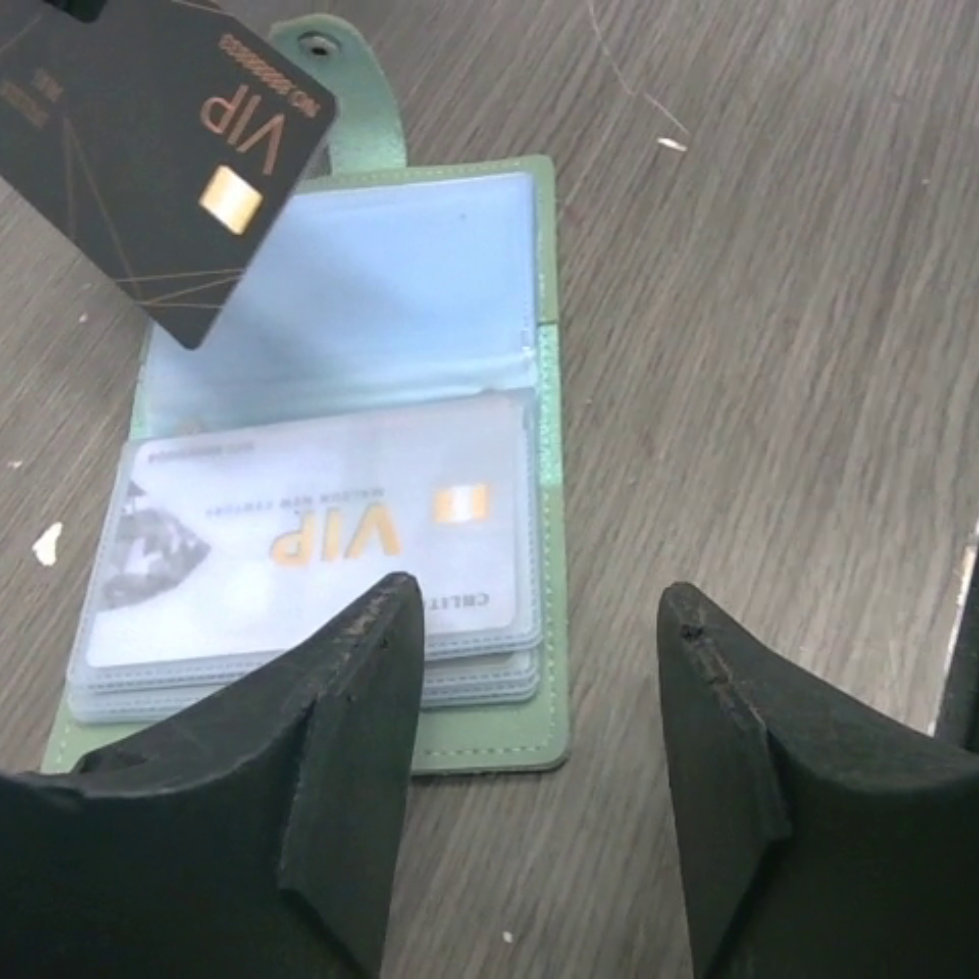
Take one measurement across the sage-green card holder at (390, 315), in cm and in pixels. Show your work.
Real span: about 10.2 cm
Edge pixels: (136, 402), (560, 390)
Span in pixels = sqrt((560 - 136)^2 + (402 - 390)^2) = 424 px
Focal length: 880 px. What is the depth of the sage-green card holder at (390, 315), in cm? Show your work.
Depth = focal length * real span / span in pixels = 880 * 10.2 / 424 = 21.2 cm
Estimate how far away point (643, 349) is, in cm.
20.5
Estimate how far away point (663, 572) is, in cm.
17.8
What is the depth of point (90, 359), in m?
0.227
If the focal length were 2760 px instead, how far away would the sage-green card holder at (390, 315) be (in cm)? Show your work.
Depth = focal length * real span / span in pixels = 2760 * 10.2 / 424 = 66.4 cm
